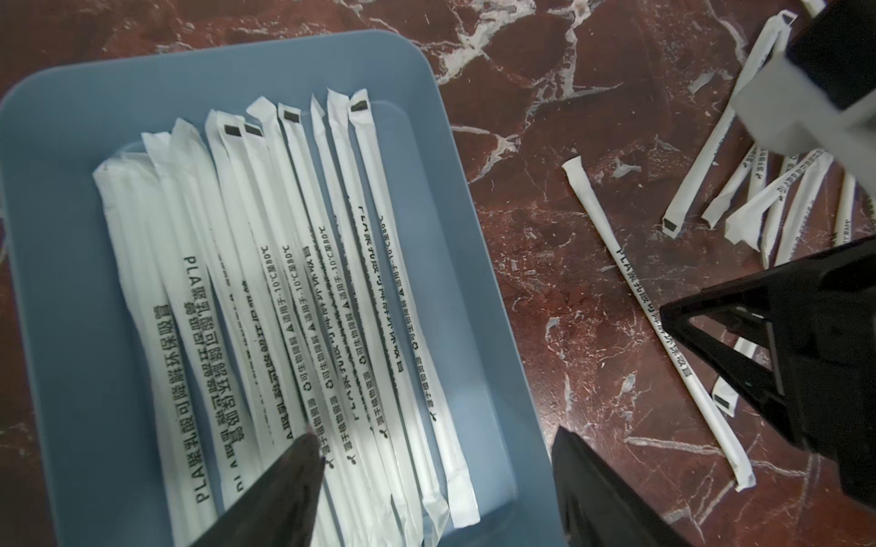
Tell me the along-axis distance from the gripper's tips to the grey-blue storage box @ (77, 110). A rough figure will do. 9 cm along the approach axis.
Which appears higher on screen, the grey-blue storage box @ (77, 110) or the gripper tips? In the picture, the grey-blue storage box @ (77, 110) appears higher than the gripper tips.
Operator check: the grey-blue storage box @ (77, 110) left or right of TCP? Left, judging by the image.
